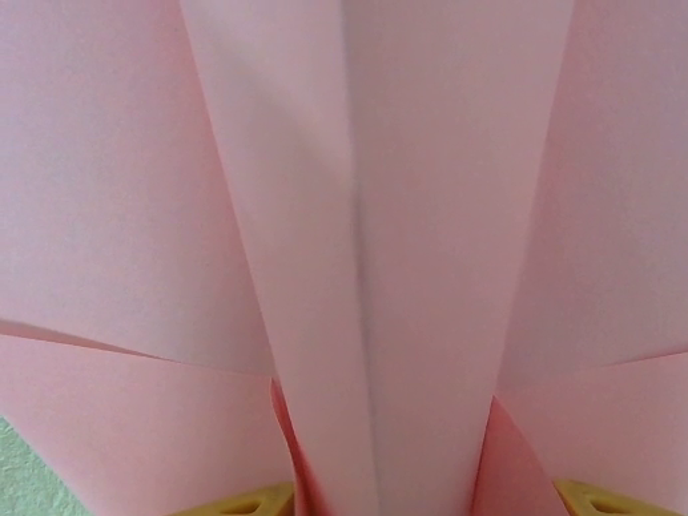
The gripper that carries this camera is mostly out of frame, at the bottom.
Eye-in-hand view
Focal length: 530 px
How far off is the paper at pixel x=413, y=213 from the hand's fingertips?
5.3 cm
